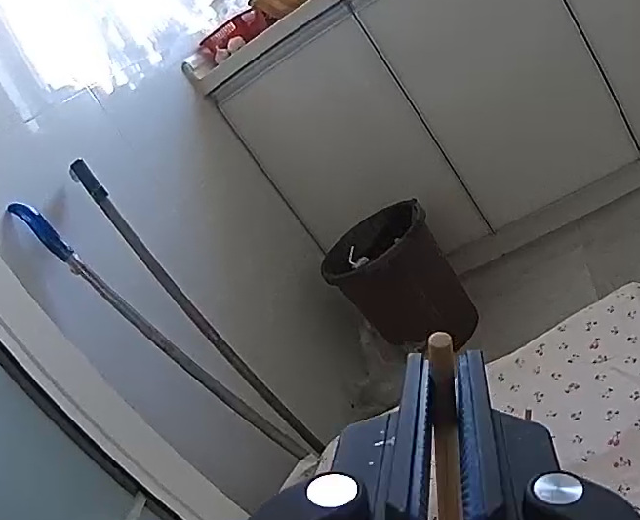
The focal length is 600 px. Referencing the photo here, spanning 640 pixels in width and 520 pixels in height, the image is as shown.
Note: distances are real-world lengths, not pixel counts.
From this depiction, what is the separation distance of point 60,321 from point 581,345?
69.0cm

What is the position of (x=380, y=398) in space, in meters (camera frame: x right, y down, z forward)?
(0.125, 0.299, 1.273)

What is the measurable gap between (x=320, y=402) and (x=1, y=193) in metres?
0.748

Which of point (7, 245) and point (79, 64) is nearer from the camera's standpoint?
point (7, 245)

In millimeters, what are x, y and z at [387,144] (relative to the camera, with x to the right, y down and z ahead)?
(152, -263, 1353)

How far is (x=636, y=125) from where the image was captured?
1189 mm

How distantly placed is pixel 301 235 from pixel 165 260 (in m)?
0.498

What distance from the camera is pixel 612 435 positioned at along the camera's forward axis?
0.521m

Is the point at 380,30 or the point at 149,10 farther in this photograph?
the point at 149,10

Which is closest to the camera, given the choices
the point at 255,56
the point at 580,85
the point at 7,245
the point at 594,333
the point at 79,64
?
the point at 594,333

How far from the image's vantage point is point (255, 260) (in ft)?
4.228

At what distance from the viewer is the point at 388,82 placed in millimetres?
1273

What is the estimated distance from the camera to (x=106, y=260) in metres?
0.930

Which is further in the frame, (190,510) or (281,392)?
(281,392)

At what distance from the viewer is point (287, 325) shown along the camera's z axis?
4.171ft

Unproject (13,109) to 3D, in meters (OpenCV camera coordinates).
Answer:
(-0.509, -0.228, 0.865)

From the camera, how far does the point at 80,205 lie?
3.048 feet

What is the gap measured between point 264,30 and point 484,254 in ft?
2.526

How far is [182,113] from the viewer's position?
4.224ft

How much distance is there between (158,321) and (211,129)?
56.0 centimetres

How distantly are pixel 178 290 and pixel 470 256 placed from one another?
81.0 centimetres

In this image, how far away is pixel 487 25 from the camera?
1156mm

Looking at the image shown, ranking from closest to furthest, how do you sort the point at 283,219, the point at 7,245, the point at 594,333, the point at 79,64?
the point at 594,333, the point at 7,245, the point at 79,64, the point at 283,219
